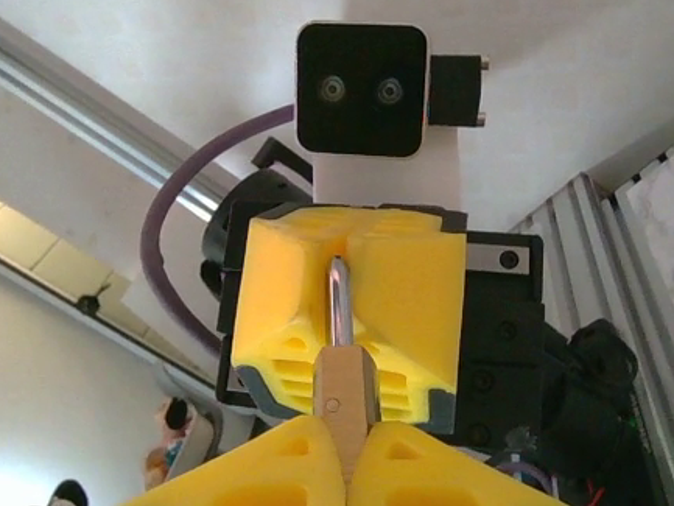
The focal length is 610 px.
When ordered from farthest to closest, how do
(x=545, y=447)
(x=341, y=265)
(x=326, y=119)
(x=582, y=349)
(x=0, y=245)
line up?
(x=0, y=245) > (x=582, y=349) > (x=545, y=447) > (x=326, y=119) > (x=341, y=265)

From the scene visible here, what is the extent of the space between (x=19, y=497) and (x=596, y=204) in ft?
8.937

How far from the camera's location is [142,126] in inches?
27.35

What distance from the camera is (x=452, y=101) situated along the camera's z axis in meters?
0.191

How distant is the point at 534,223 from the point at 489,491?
632mm

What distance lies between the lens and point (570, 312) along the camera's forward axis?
536 mm

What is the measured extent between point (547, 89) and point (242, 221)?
484 mm

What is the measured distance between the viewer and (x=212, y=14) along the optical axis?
59.7 cm

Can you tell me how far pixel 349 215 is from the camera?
0.151 m

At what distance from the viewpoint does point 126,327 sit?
3.106 m

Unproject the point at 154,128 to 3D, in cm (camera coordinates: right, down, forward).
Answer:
(-20.8, -14.3, 69.6)

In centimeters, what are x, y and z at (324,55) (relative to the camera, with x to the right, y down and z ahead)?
(-0.4, -6.1, 18.4)

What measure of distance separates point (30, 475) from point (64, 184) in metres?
1.403

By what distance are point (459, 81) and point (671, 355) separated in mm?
324

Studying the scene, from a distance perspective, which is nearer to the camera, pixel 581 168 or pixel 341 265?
pixel 341 265

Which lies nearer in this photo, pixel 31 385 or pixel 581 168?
pixel 581 168

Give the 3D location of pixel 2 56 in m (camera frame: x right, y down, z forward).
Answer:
(-0.363, -0.213, 0.652)

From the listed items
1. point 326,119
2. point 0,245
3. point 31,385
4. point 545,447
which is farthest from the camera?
point 0,245

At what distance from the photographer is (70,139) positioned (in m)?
1.814

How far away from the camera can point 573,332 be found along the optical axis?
517mm

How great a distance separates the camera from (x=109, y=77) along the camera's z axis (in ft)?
2.174

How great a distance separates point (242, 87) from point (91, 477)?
257.4 centimetres
